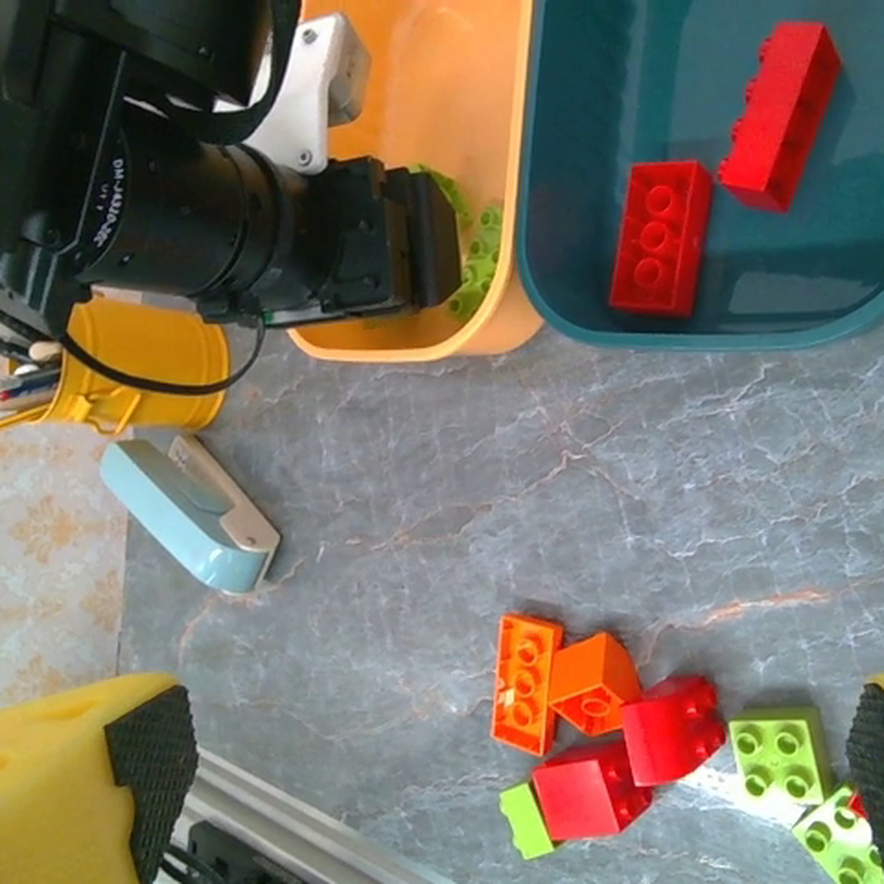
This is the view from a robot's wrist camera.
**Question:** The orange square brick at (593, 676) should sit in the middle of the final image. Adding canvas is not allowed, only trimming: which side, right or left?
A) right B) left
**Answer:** B

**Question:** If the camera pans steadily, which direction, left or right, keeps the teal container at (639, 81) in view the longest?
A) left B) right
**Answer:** B

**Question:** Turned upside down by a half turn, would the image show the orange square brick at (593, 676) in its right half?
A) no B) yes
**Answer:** A

